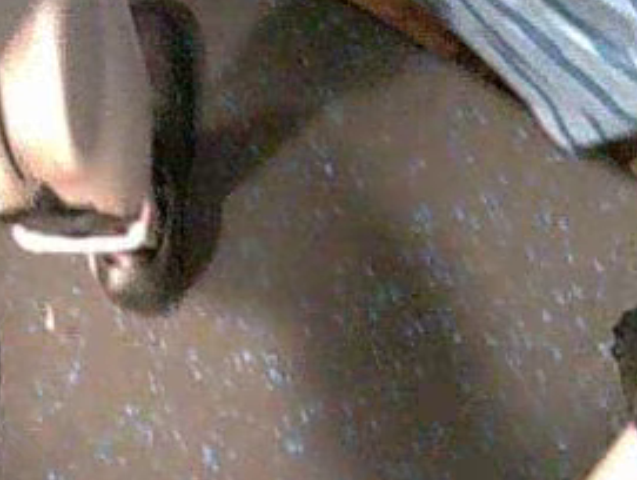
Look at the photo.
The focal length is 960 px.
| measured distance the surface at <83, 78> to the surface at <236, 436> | 40.7 centimeters |
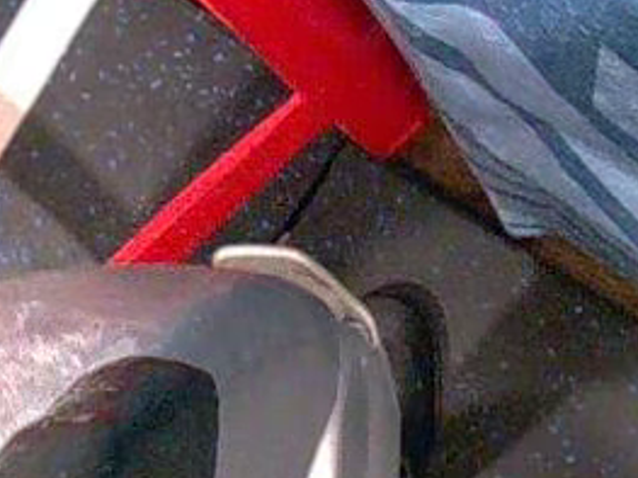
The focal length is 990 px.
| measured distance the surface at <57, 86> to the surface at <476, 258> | 33.1 centimeters |
